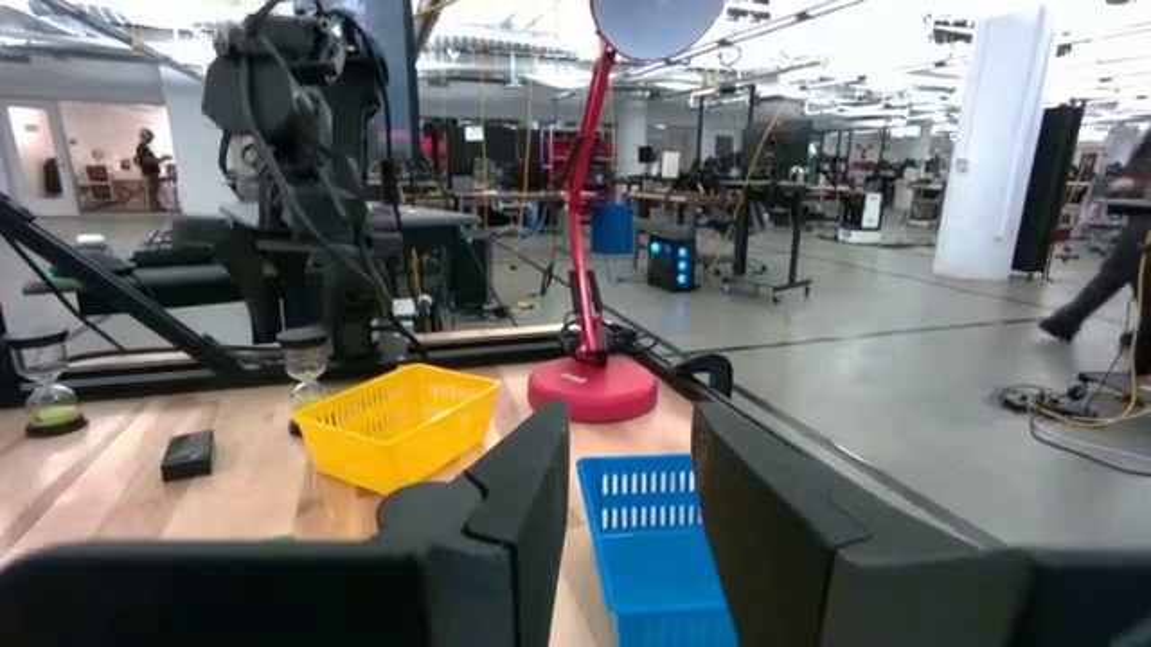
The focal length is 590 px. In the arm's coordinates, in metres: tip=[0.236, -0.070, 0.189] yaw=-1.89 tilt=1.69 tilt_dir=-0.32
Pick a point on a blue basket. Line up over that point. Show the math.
Blue basket: pixel (641, 502)
Spot straight below the gripper: below the picture
Gap right in the picture ≈ 0.040 m
Gap up in the picture ≈ 0.275 m
Picture right, in the arm's axes = (cos(yaw), sin(yaw)) = (cos(-1.89), sin(-1.89)) = (-0.314, -0.949)
Picture up, in the arm's axes = (-sin(yaw), cos(yaw)) = (0.949, -0.314)
Move = gap right · picture right + gap up · picture up = 0.040 · (-0.314, -0.949) + 0.275 · (0.949, -0.314) = (0.248, -0.124) m
Goal = tip + move = (0.236, -0.070) + (0.248, -0.124) = (0.484, -0.194) m
Length of the move = √(0.248² + (-0.124)²) = 0.277 m
Lined up before the move (within 0.02 m)? 0.277 ≥ 0.02, so no
